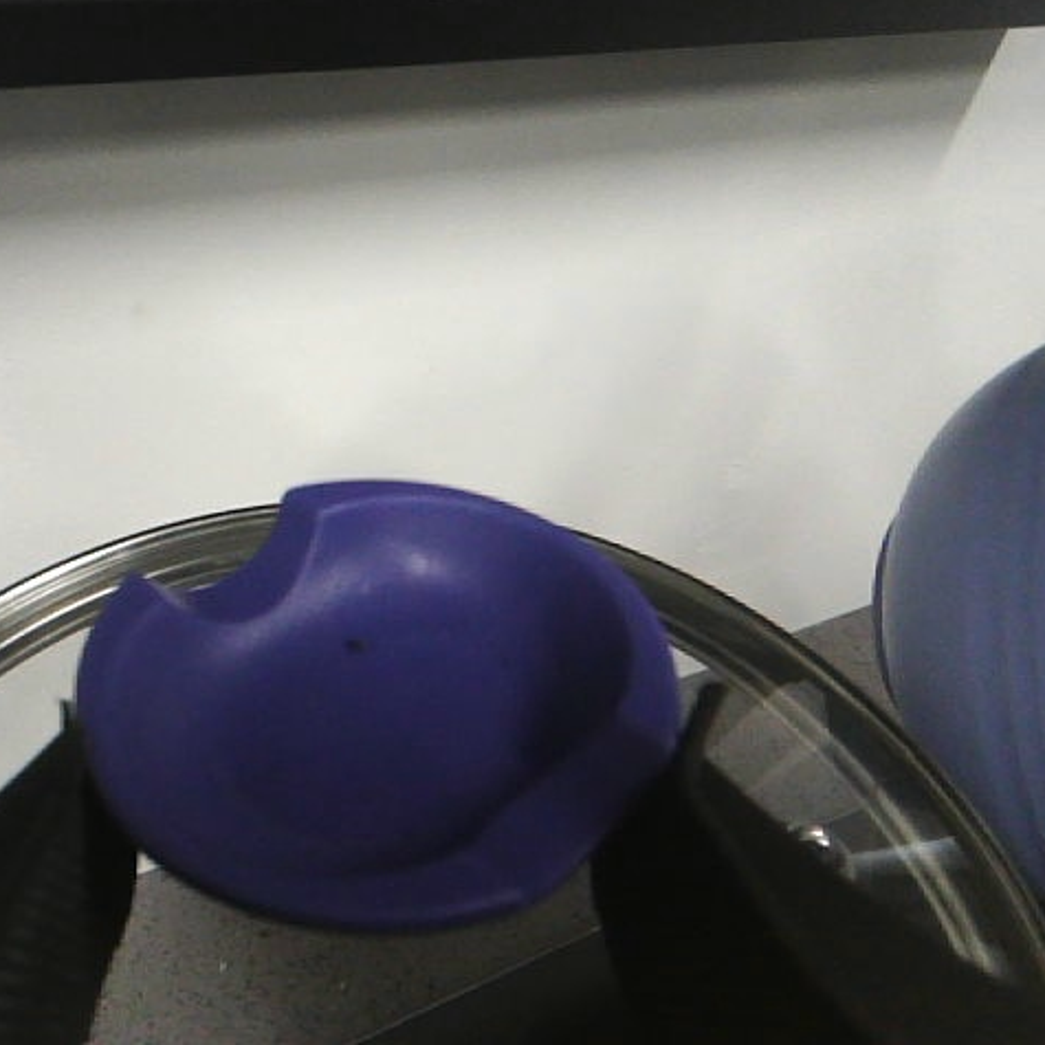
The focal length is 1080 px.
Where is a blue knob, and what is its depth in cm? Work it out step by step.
Pixel: (388, 727)
Edge pixels: (78, 705), (676, 705)
Apparent span = 676 − 78 = 598 px
Real span ≈ 5.5 cm
Depth = focal length × real span ÷ apparent span = 1080 × 5.5 ÷ 598 = 9.9 cm
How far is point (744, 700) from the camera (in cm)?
17.1
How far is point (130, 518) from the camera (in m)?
0.350
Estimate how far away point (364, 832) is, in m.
0.097
